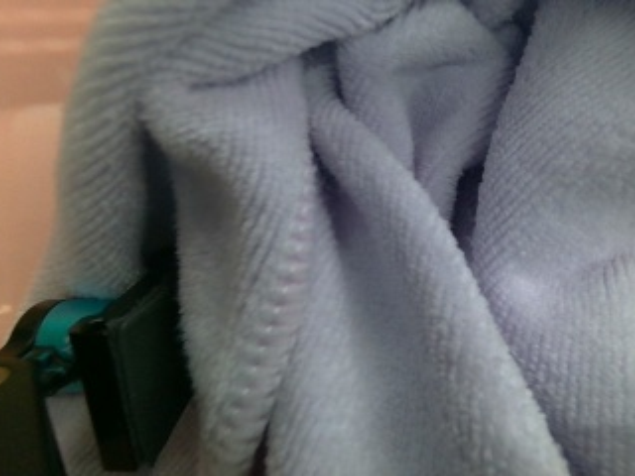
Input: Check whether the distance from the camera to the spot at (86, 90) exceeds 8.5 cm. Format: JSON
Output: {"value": false}
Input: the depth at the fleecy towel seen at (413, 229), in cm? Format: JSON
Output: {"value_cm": 6.2}
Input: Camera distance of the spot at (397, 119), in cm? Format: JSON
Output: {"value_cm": 7.3}
